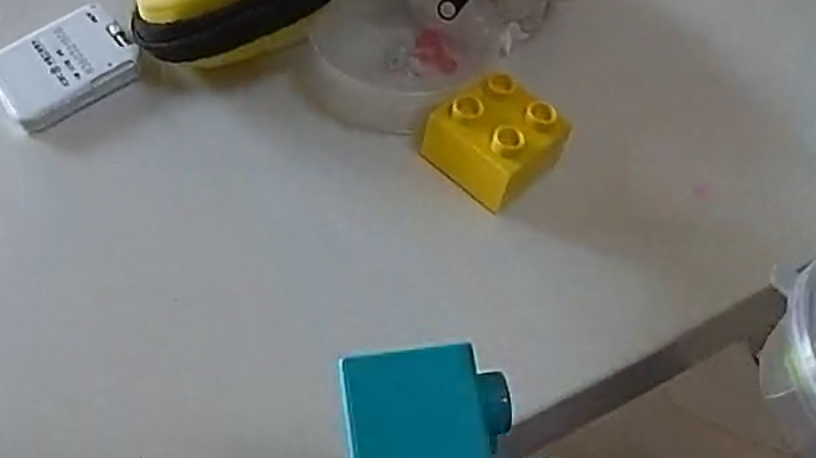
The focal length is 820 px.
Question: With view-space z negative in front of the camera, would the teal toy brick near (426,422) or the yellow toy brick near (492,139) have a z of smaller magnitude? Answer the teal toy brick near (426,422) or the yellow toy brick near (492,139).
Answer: The teal toy brick.

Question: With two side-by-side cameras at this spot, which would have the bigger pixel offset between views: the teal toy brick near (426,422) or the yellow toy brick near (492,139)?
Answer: The teal toy brick.

